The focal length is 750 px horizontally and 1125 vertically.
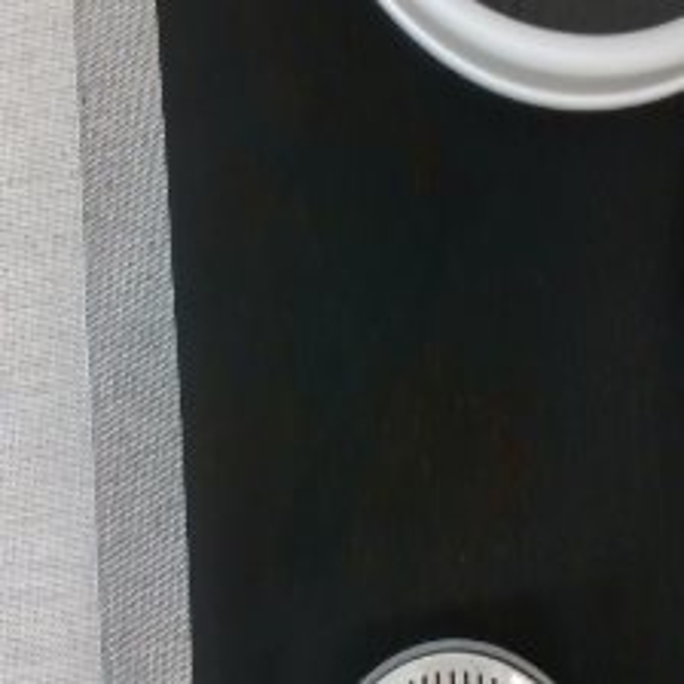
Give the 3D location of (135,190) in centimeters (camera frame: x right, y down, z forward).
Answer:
(-10.5, -4.9, 36.5)

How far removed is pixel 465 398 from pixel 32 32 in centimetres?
24.3

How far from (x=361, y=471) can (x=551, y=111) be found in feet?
0.48

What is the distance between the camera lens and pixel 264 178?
1.188ft

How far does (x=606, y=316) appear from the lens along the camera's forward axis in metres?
0.35

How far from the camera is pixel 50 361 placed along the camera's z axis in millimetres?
359

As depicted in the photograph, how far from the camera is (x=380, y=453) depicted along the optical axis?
349 millimetres

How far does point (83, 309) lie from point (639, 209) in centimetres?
26.4

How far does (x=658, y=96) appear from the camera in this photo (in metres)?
0.35

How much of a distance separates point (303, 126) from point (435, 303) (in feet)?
0.28

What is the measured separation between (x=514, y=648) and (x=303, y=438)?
0.12 meters

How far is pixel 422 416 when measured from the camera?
0.35 metres

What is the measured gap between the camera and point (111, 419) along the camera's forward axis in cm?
35.6

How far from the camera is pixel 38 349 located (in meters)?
0.36

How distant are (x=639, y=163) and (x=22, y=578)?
12.40 inches

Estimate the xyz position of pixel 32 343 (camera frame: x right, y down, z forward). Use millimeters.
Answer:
(-152, 0, 360)

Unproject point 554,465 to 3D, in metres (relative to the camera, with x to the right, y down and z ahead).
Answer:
(0.093, 0.038, 0.346)

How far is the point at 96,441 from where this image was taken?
0.35 metres
